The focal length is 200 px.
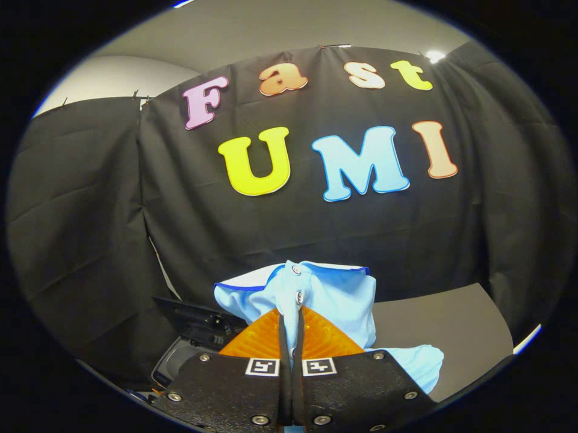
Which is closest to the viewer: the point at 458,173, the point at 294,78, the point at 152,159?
the point at 458,173

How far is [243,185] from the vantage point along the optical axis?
2.770ft

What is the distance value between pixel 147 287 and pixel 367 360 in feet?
3.425

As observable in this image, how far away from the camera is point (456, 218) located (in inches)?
24.96

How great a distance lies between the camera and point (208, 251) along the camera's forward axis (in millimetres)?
876

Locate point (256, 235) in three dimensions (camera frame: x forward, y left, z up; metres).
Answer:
(0.869, 0.147, -0.096)

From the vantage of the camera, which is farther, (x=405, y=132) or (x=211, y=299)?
(x=211, y=299)

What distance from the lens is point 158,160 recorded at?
0.803m

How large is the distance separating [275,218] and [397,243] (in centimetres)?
54.2

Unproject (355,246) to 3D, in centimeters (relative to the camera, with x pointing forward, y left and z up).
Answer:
(80.2, -28.4, -14.8)

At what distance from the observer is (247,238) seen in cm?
87.4

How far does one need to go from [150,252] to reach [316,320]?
98.8 centimetres

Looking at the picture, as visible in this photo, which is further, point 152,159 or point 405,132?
point 152,159

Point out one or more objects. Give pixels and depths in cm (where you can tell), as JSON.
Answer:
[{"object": "light blue shirt", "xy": [326, 294]}, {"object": "washing machine", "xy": [188, 343], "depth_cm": 46.9}]

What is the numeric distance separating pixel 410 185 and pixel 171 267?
1181mm

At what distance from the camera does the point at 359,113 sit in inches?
26.67

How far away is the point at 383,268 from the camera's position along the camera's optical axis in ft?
2.562

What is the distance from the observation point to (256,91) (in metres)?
0.757
